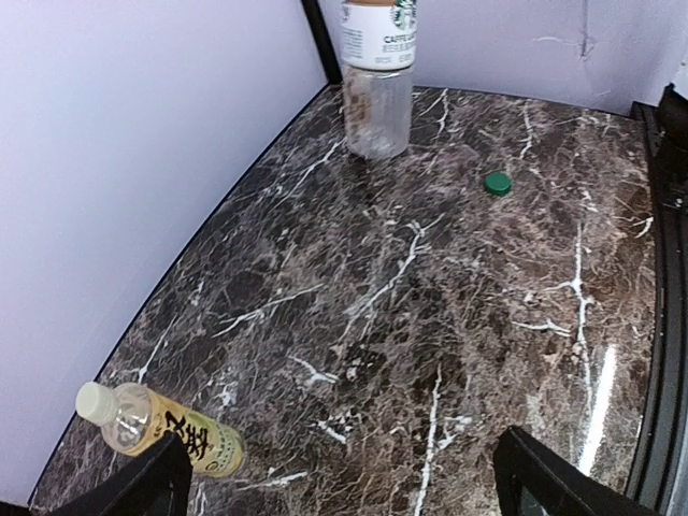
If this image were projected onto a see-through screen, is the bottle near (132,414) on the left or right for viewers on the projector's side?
Left

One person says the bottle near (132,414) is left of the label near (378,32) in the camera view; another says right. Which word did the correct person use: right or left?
Left

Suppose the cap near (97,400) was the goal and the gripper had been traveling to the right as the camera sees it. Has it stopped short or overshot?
Overshot

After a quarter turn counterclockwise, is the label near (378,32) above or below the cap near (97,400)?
Above

